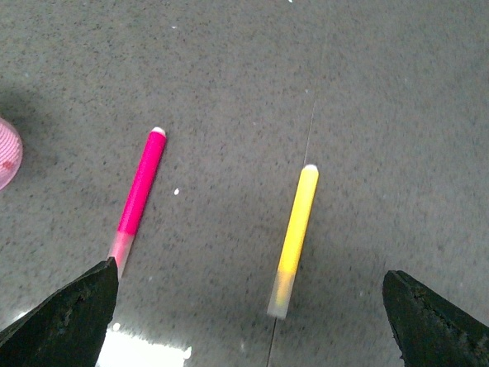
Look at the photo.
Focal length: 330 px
Wrist camera up/down from the gripper's centerline toward the yellow marker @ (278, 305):
down
TCP lateral offset to the yellow marker:
right: 34 mm
the pink pen lateral position vs fingertips:
left: 79 mm
the pink pen distance from lens:
267 mm
camera depth of the yellow marker:
257 mm
